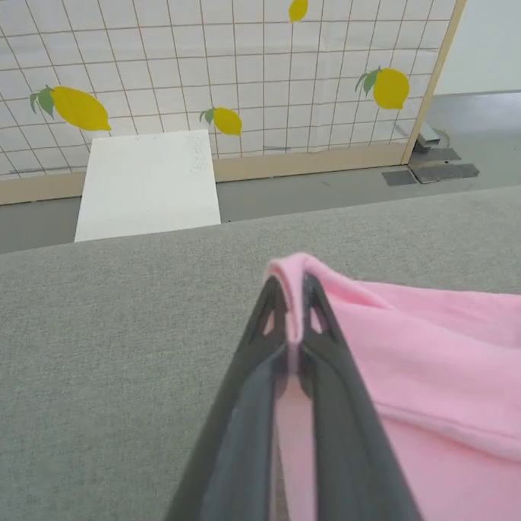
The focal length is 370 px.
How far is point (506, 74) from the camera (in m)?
0.977
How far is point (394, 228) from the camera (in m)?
0.304
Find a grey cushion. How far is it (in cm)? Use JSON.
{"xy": [8, 378], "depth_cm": 21.3}
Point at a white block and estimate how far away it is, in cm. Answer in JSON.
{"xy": [149, 183], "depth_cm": 63.7}
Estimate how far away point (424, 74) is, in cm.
73.2
